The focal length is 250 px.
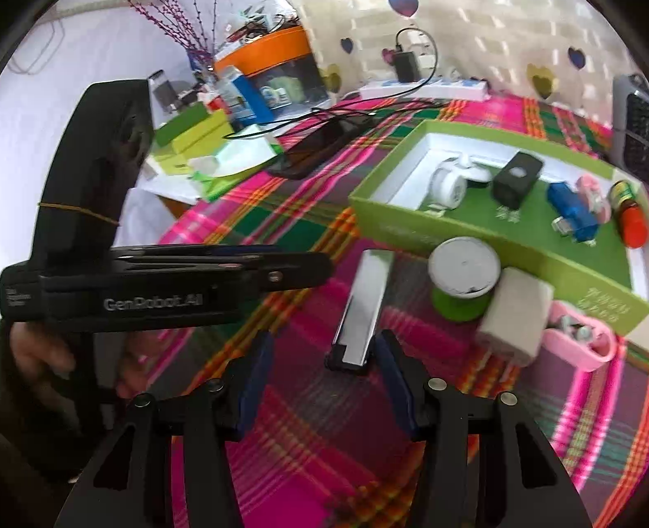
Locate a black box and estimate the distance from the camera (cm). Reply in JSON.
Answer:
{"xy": [517, 177], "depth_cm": 13.5}

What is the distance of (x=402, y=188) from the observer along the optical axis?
0.647 ft

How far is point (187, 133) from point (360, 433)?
584mm

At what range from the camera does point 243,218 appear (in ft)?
0.850

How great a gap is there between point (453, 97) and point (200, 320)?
0.475 metres

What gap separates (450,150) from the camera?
212 mm

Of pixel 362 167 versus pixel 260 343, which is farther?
pixel 362 167

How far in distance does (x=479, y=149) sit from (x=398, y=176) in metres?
0.094

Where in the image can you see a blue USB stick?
(572, 210)

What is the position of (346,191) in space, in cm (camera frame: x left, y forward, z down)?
(-2.0, 22.4, -6.6)

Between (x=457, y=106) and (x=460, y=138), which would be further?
(x=457, y=106)

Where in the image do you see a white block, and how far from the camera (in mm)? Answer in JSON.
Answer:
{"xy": [514, 315], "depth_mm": 90}

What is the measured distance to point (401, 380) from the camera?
78 mm

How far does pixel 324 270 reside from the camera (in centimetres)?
13.3

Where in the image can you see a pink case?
(580, 341)

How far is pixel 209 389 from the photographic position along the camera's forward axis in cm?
6.8

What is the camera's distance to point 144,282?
6.0 cm

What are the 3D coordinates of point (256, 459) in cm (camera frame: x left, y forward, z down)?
(3.5, 10.0, 10.2)

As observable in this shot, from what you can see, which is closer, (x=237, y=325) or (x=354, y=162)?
(x=237, y=325)

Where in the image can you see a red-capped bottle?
(629, 212)

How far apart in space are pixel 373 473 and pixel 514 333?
88mm

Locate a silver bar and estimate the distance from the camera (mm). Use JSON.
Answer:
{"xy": [362, 308], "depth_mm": 134}

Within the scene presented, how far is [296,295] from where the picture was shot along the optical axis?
165 millimetres
